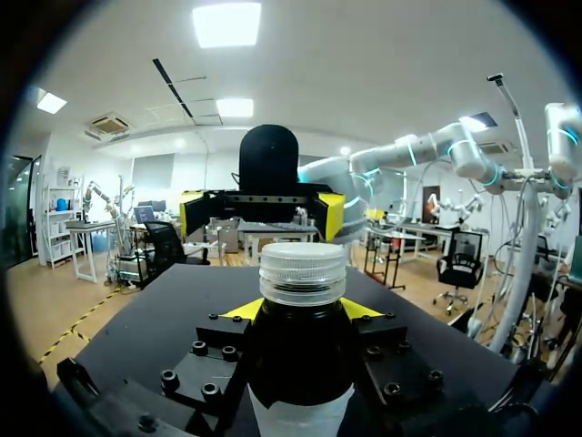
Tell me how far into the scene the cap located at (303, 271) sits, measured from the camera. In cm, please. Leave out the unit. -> 9.1
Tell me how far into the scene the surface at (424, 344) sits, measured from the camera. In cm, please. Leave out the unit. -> 24.3
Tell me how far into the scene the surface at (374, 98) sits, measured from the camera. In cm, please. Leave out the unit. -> 201.2
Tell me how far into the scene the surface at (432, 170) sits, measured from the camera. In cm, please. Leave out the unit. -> 480.2
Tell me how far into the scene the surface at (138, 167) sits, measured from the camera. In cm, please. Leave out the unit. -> 377.2
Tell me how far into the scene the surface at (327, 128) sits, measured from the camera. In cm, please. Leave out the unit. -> 319.3
